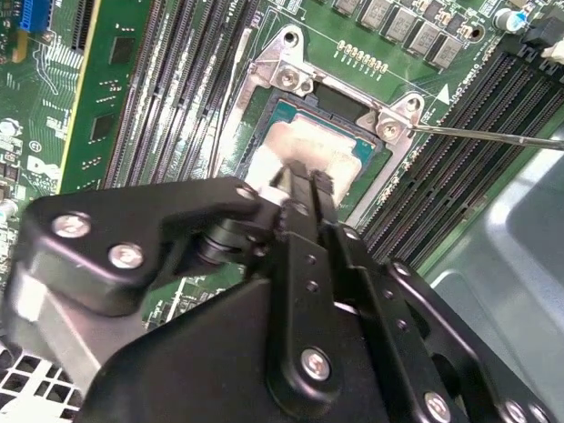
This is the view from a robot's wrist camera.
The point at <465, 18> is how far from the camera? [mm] 131 mm.
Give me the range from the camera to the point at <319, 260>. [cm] 9 cm.
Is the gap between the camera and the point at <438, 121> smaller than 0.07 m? Nope.
